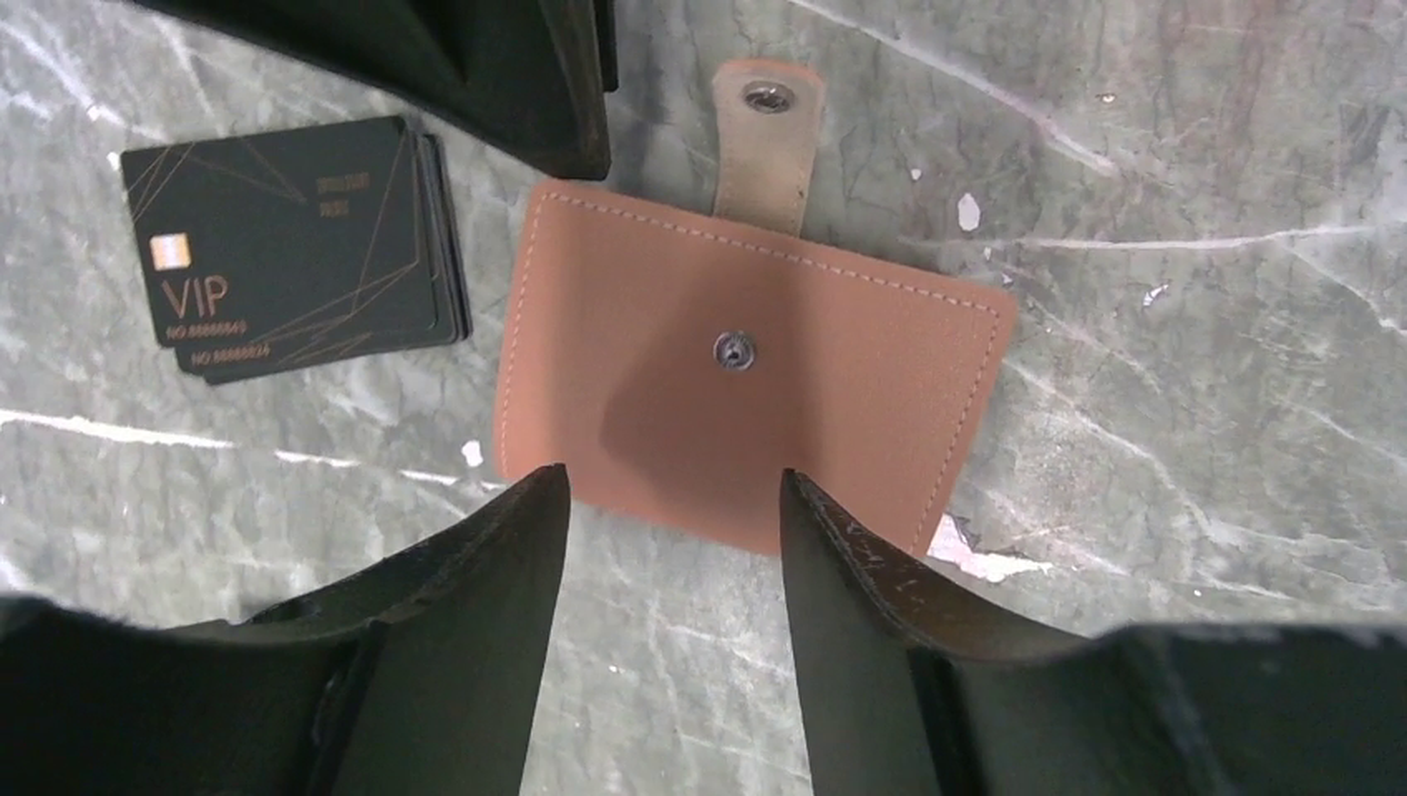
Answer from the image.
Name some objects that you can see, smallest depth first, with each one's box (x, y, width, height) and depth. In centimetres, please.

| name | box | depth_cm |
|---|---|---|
| brown leather wallet | [494, 181, 523, 375] | 15.6 |
| black card | [178, 136, 293, 249] | 18.4 |
| black card | [123, 118, 315, 247] | 19.0 |
| black card | [174, 141, 276, 235] | 19.4 |

